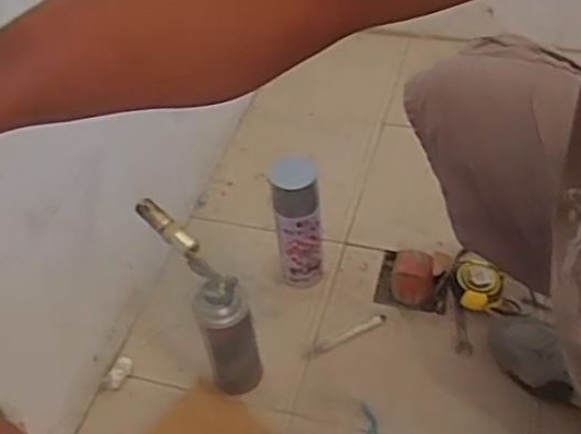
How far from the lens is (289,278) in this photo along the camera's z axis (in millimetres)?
999

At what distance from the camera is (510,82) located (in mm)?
690

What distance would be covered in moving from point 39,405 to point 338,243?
1.620 ft

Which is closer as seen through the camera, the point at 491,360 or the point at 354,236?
the point at 491,360

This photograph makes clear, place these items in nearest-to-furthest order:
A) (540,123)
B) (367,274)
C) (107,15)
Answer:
(107,15) → (540,123) → (367,274)

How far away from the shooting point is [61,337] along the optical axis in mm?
819

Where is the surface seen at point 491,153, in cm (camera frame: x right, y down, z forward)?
(21.2, -6.7, 70.6)

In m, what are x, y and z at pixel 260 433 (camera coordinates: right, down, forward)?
(-0.038, 0.273, 0.847)

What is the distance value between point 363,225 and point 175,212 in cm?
31.0

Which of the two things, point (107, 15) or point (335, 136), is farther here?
point (335, 136)

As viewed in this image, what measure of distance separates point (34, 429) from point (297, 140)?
2.148ft

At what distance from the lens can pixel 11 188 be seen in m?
0.697

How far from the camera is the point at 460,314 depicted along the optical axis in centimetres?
93.9

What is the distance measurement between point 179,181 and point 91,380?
0.356 metres

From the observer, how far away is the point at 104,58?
377 mm

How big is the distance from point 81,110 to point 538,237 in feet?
1.537

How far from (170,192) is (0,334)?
428 mm

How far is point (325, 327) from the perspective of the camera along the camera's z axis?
0.954 m

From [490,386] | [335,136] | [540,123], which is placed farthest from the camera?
[335,136]

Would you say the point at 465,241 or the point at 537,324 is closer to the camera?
the point at 465,241

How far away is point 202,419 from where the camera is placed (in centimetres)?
85.4

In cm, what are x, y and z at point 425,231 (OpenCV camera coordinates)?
(21.7, 2.4, 107.9)

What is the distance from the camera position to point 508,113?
0.695m
